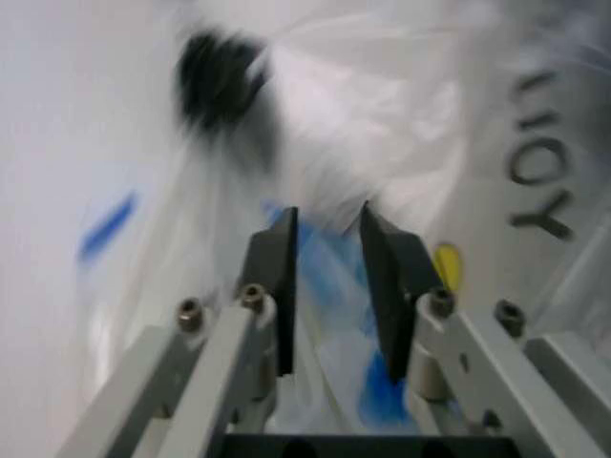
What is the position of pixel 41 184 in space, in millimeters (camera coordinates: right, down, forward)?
(-198, -26, 233)

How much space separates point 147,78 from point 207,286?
149 mm

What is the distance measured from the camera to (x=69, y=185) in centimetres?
24.2

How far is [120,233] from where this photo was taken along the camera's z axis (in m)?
0.26

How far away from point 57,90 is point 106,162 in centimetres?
5.1

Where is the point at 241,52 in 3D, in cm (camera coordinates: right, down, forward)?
(-5.7, -12.6, 29.0)

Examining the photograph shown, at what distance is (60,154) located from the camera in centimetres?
24.0

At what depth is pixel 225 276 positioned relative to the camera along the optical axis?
0.26 meters

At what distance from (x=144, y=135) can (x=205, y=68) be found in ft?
0.23

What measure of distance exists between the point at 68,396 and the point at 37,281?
0.07 metres

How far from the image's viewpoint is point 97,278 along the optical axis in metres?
0.25

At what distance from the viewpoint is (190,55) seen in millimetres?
277

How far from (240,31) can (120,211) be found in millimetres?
175

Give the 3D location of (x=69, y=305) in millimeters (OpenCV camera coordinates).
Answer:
(-183, 45, 242)

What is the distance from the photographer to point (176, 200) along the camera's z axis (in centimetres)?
23.5

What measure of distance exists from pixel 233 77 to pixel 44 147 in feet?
0.50

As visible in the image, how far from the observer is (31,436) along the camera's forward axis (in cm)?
22.9

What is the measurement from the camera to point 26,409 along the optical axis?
0.23 meters
